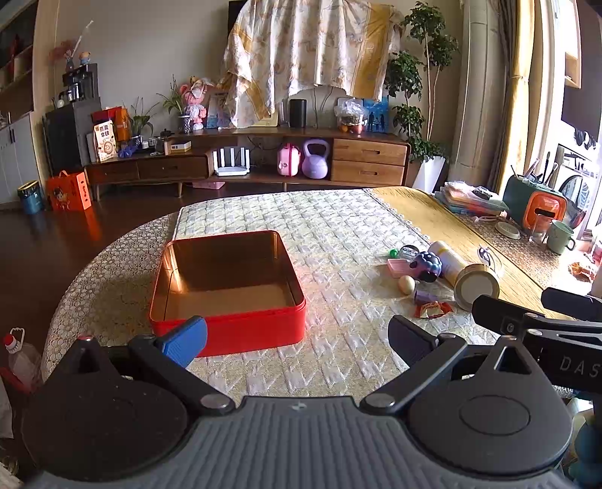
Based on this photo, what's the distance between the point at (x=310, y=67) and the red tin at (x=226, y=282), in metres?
1.763 m.

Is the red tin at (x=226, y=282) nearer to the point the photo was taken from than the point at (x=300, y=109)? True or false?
True.

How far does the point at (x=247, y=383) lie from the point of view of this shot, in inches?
11.2 in.

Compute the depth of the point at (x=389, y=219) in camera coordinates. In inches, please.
25.5 in.

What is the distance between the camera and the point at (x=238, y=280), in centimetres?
43.5 cm.

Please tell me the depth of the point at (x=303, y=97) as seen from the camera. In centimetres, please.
184.5 cm.

